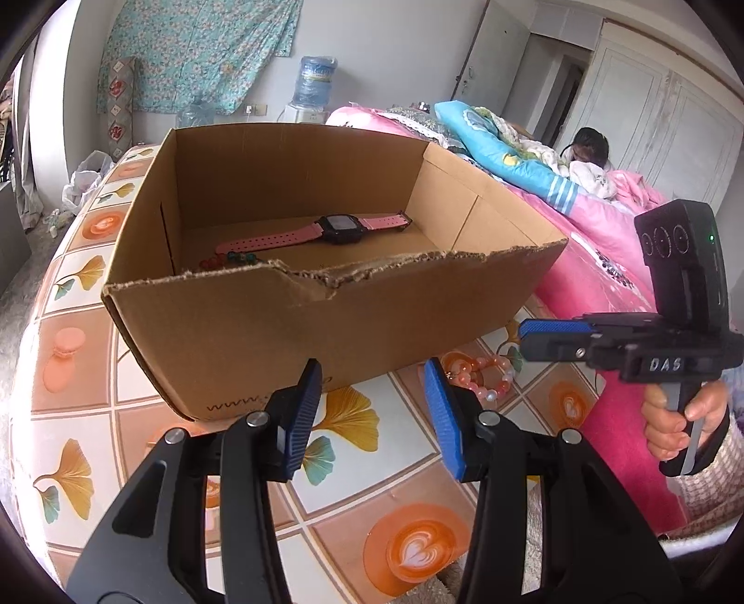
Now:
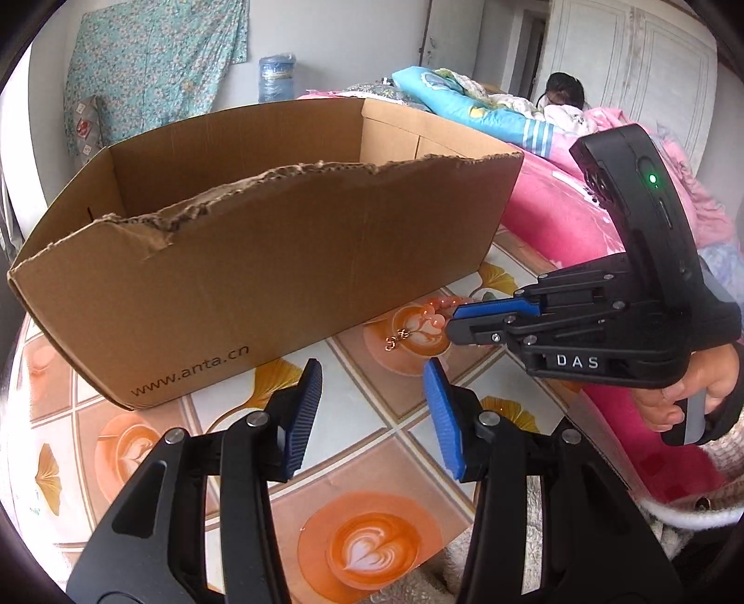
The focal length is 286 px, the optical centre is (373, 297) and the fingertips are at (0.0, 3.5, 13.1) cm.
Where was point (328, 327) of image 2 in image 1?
[394, 365]
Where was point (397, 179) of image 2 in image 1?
[492, 264]
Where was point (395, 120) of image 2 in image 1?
[456, 173]
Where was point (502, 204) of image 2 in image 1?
[540, 276]
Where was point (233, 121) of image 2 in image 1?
[307, 138]
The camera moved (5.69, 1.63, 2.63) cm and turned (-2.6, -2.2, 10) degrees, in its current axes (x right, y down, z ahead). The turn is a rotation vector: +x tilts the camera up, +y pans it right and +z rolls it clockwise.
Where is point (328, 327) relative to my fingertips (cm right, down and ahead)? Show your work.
In image 1: (394, 365)
Lens distortion: small
Without the rotation = (394, 365) rotated by (2.6, 2.2, -10) degrees = (415, 346)
Disparity in x = 415 - 328 = 87 px
Pixels from centre = 415 - 373 = 42 px
Depth = (focal length × move right - pixels from centre × move ahead) / disparity = (286 × 5.69 - 42 × 2.63) / 87 = (1627.34 - 110.46) / 87 = 1516.88 / 87 = 17.4 cm
Right of the camera = (x - centre x) × depth / focal length = (328 - 373) × 17.4 / 286 = -2.7 cm
Down from the camera = (y - centre y) × depth / focal length = (327 - 297) × 17.4 / 286 = 1.8 cm
Offset = (right, down, depth) - fingertips = (-2.7, 1.8, 17.4) - (0.0, 3.5, 13.1) = (-2.7, -1.7, 4.3) cm
Would the fingertips close on that exact spot? no
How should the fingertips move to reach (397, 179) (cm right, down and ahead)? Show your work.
In image 1: (492, 264)
Lens distortion: small
Without the rotation = (492, 264) rotated by (2.6, 2.2, -10) degrees = (497, 228)
Disparity in x = 497 - 397 = 100 px
Pixels from centre = 497 - 373 = 124 px
Depth = (focal length × move right - pixels from centre × move ahead) / disparity = (286 × 5.69 - 124 × 2.63) / 100 = (1627.34 - 326.12) / 100 = 1301.22 / 100 = 13.0 cm
Right of the camera ≈ 1.2 cm
Down from the camera ≈ -5.7 cm
Offset = (right, down, depth) - fingertips = (1.2, -5.7, 13.0) - (0.0, 3.5, 13.1) = (1.2, -9.2, -0.1) cm
Would the fingertips close on that exact spot? no
